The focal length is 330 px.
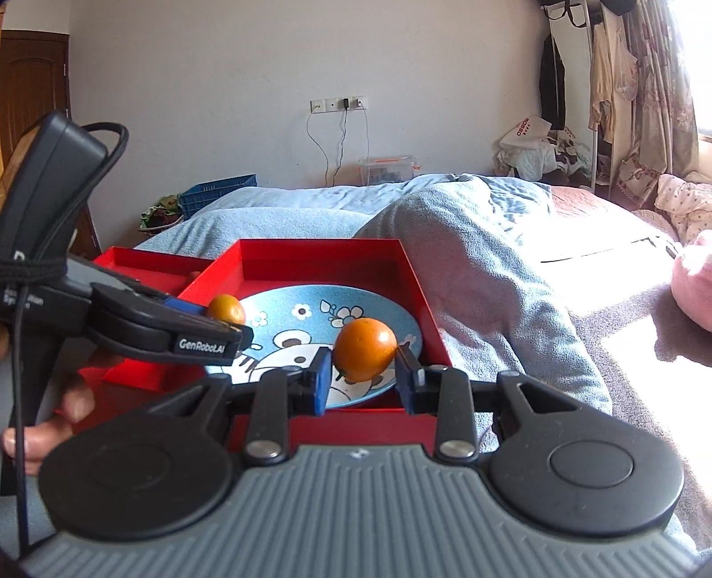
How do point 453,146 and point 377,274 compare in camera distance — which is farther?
point 453,146

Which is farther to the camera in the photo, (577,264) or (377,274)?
(577,264)

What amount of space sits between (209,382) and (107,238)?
2.970 m

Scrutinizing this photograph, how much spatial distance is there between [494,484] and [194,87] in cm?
242.6

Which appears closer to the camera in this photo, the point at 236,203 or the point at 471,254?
the point at 471,254

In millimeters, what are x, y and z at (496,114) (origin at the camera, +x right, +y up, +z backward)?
(952, 1135, -1980)

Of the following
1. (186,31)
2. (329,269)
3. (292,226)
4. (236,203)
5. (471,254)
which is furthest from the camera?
(186,31)

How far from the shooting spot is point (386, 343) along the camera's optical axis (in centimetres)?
14.5

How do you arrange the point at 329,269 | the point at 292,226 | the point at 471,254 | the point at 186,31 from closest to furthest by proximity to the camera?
1. the point at 471,254
2. the point at 329,269
3. the point at 292,226
4. the point at 186,31

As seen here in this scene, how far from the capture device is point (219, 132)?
191.6 centimetres

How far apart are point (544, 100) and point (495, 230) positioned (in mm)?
2220

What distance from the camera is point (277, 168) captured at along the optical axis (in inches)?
81.47

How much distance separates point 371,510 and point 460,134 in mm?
2339

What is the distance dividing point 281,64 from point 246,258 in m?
1.869

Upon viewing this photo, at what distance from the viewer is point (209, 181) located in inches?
81.24

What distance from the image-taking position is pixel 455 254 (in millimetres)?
432

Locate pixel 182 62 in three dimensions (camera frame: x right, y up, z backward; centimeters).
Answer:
(-120.7, 144.6, -164.1)

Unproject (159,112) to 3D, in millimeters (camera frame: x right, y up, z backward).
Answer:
(-1414, 1153, -1786)

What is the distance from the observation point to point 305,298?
0.384m

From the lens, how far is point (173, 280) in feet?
1.471

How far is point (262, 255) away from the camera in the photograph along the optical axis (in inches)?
18.48

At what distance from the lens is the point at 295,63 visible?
1752mm

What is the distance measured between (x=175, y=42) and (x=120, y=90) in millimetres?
561
